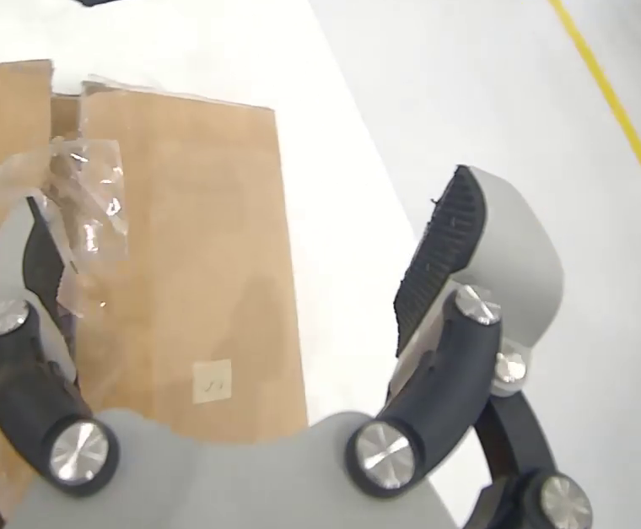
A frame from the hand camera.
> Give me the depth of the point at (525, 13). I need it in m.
1.666 m.
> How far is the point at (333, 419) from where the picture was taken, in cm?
The point at (333, 419) sits about 6.9 cm away.
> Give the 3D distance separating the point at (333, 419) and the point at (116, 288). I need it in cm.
I get 16.0 cm.
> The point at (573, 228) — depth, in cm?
It's 157.7 cm away.
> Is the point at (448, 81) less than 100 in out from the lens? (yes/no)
Yes.
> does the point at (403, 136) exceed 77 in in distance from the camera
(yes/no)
No.
